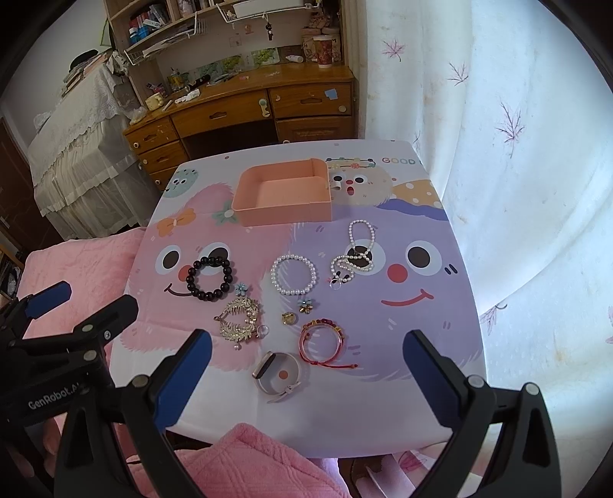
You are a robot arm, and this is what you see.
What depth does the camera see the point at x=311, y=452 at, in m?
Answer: 0.23m
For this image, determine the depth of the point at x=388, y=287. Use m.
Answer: 0.34m
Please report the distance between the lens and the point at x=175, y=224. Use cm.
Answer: 46cm
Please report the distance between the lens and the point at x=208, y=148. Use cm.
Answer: 113cm
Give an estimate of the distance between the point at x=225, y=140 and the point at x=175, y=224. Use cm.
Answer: 95cm
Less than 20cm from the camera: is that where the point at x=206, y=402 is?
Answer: No
